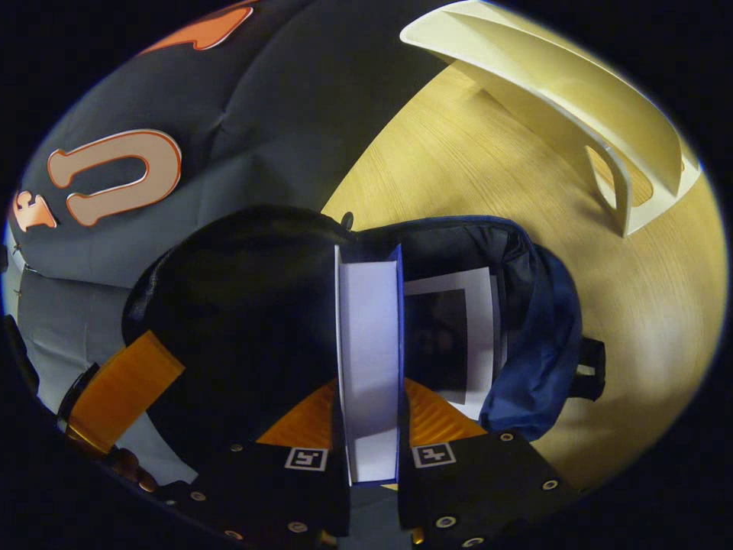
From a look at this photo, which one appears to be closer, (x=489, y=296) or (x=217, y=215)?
(x=489, y=296)

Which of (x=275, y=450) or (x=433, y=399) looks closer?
(x=275, y=450)

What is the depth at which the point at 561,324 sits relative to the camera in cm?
16.3

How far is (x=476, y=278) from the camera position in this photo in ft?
0.727

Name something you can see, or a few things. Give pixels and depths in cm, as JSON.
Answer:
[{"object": "white-edged book", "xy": [369, 321], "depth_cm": 13.0}]

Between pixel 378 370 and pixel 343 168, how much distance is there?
0.550 meters

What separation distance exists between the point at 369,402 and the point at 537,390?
0.165 m

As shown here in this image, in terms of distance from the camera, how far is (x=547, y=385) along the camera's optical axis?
0.154m

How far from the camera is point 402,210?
0.397 meters

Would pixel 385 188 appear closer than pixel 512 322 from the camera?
No

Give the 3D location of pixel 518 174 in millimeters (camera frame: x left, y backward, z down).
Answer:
(-180, -227, -135)

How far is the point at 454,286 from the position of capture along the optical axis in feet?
0.792

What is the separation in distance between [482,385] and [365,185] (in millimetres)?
470

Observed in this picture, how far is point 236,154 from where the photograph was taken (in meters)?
0.373

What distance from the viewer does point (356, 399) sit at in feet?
0.388

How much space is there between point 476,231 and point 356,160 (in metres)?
0.430

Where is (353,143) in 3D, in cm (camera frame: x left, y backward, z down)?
(2.8, -47.8, -33.5)

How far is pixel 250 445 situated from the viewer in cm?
6.0
